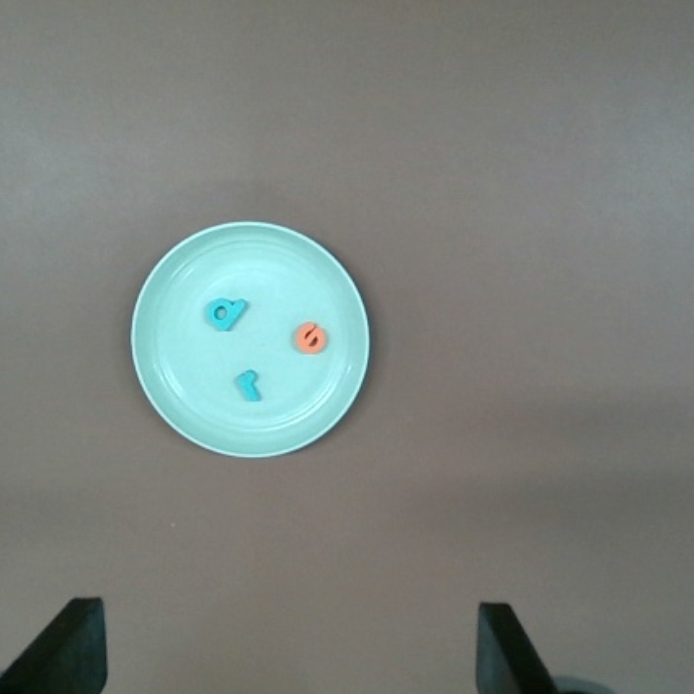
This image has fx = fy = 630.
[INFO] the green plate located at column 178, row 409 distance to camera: 54.8 cm.
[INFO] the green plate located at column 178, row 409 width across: 19.9 cm.
